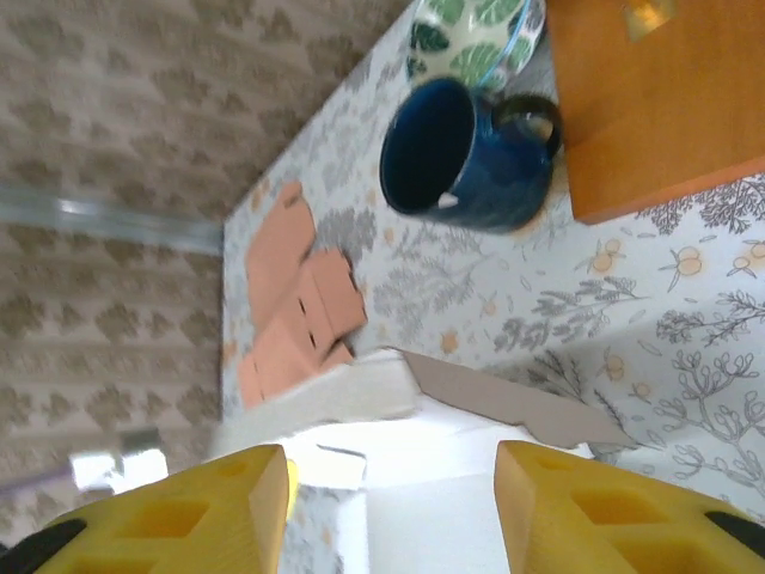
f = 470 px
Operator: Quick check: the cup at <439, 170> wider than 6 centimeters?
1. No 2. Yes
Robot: 2. Yes
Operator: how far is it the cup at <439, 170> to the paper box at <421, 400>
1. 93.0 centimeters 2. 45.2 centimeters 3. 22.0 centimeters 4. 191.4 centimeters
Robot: 3. 22.0 centimeters
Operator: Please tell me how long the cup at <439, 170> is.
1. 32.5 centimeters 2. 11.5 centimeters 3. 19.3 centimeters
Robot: 2. 11.5 centimeters
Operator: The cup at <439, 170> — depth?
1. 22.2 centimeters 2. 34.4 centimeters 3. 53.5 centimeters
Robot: 2. 34.4 centimeters
